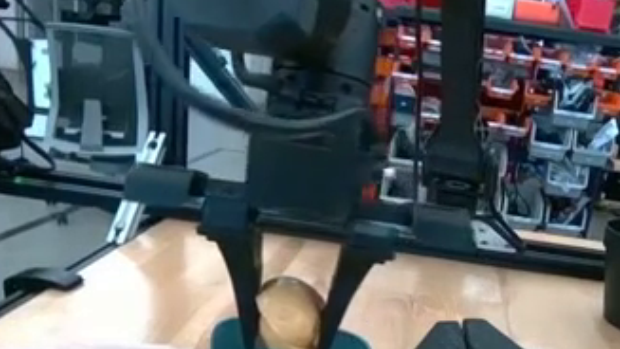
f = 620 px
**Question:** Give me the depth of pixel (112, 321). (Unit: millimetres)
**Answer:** Depth: 510mm.

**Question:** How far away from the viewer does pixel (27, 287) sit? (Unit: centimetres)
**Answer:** It's roughly 56.2cm from the lens.

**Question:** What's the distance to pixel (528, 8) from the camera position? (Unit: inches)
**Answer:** The depth is 85.8in.

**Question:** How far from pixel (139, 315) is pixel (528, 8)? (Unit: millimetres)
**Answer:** Somewhere around 2027mm.

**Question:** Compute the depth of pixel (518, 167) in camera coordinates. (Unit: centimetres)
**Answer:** Approximately 219.2cm.

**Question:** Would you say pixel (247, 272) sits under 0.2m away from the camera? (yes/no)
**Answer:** no

